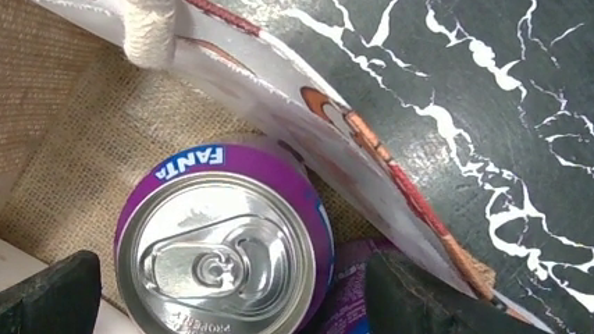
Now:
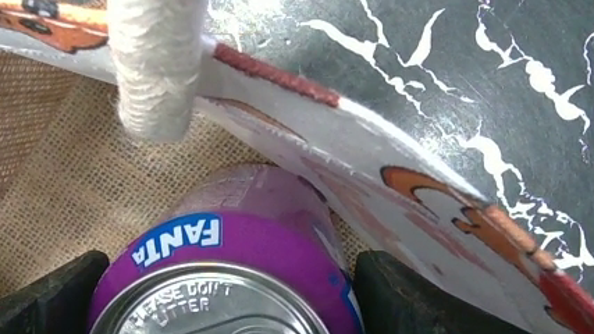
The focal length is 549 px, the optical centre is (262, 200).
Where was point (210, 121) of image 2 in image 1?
[204, 95]
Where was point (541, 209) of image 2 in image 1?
[489, 167]
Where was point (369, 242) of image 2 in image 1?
[340, 194]
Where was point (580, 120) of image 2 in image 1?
[518, 90]
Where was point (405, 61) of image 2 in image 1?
[368, 43]
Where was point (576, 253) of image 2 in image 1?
[521, 206]
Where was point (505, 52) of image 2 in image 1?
[452, 33]
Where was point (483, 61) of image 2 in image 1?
[433, 42]
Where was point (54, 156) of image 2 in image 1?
[72, 127]
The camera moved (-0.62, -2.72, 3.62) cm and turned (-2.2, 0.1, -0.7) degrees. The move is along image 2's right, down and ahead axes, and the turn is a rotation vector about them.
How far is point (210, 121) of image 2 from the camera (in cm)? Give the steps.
Same point in image 1: (204, 95)
Lens distortion: small
Corrected for the turn = (204, 95) rotated by (2.2, -0.1, 0.7) degrees = (204, 72)
Disparity in y = 72 − 121 = -49 px
Pixels from centre = 72 − 200 = -128 px
Depth = (focal length × move down − pixels from centre × move ahead) / disparity = (549 × (-2.72) − (-128) × 3.62) / (-49) = (-1493.28 − (-463.36)) / (-49) = -1029.92 / (-49) = 21.0 cm
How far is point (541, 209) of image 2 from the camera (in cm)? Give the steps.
Same point in image 1: (489, 167)
Lens distortion: small
Corrected for the turn = (489, 167) rotated by (2.2, -0.1, 0.7) degrees = (489, 149)
Disparity in y = 149 − 209 = -60 px
Pixels from centre = 149 − 200 = -51 px
Depth = (focal length × move down − pixels from centre × move ahead) / disparity = (549 × (-2.72) − (-51) × 3.62) / (-60) = (-1493.28 − (-184.62)) / (-60) = -1308.66 / (-60) = 21.8 cm
